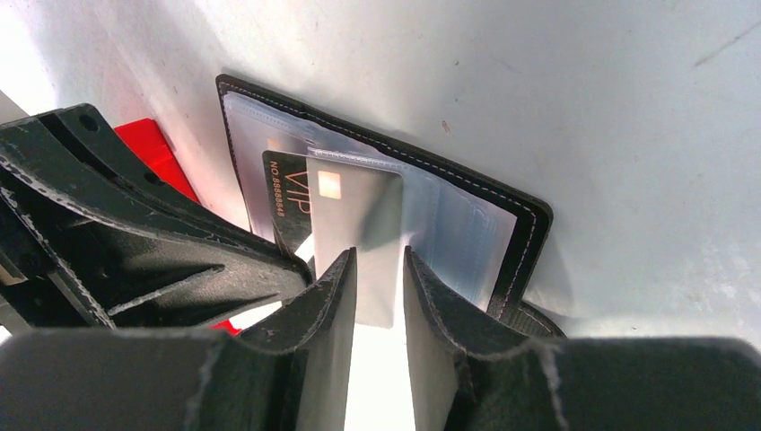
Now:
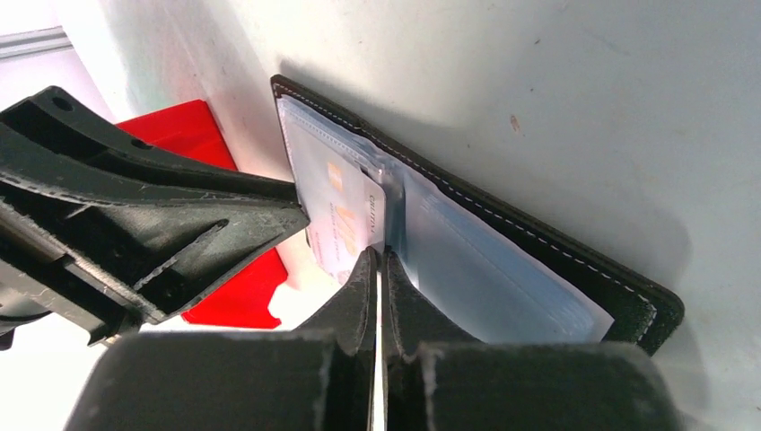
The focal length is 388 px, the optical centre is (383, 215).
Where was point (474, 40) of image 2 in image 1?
[409, 62]
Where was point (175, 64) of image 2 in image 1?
[118, 84]
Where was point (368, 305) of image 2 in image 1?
on the gripper
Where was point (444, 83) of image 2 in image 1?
[387, 96]
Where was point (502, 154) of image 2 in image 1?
[437, 152]
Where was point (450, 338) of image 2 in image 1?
on the gripper
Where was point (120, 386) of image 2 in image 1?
on the gripper
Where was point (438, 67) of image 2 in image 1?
[381, 83]
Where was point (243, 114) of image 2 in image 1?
[197, 130]
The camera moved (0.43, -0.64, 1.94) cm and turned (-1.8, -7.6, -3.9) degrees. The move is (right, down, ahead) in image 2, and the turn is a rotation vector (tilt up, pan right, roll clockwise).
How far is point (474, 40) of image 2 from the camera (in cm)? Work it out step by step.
In image 1: (409, 62)
Lens distortion: small
Without the rotation = (409, 62) rotated by (1.8, 7.6, 3.9) degrees = (473, 48)
Disparity in y = 48 − 40 = 8 px, too small to triangulate
Depth by eye ≈ 9.1 cm
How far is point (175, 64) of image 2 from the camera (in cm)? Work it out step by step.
In image 1: (118, 84)
Lens distortion: small
Without the rotation = (118, 84) rotated by (1.8, 7.6, 3.9) degrees = (194, 66)
Disparity in x = 194 − 175 = 19 px
Pixels from centre = 194 − 383 = -189 px
Depth = (focal length × move right − pixels from centre × move ahead) / disparity = (388 × 0.43 − (-189) × 1.94) / 19 = (166.84 − (-366.66)) / 19 = 533.5 / 19 = 28.1 cm
